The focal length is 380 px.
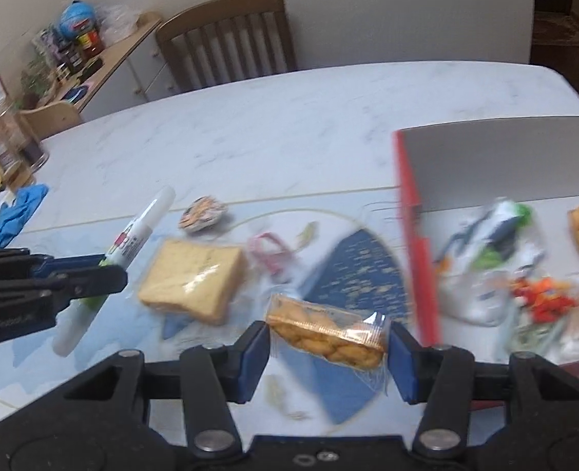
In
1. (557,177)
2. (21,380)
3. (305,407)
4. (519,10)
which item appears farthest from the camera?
(519,10)

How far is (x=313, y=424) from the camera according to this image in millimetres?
279

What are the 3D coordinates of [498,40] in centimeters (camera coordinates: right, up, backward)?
(72.6, 71.0, -109.1)

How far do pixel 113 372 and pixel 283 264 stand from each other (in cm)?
29.1

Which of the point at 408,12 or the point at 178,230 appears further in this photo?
the point at 408,12

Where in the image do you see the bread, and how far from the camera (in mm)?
(196, 278), 371 mm

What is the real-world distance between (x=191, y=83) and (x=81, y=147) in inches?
27.13

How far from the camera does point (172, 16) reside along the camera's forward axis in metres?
1.10

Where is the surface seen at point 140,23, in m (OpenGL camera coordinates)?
(-0.541, 0.737, -1.123)

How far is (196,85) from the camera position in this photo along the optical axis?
50.84 inches

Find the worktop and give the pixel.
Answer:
(286, 121)

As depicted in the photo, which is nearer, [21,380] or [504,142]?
[504,142]

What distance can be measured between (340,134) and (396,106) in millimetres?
96

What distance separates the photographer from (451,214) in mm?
365

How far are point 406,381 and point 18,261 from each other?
26.3 centimetres

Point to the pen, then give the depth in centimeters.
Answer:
[132,245], 25.9 centimeters

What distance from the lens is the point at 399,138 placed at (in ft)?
0.97

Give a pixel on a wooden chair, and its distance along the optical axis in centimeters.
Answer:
[229,39], 117.8 centimeters

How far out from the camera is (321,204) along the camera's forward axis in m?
0.42

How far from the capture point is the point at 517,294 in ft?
0.89

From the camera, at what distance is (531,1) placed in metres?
0.94

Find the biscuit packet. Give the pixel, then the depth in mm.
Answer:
[329,335], 138 mm
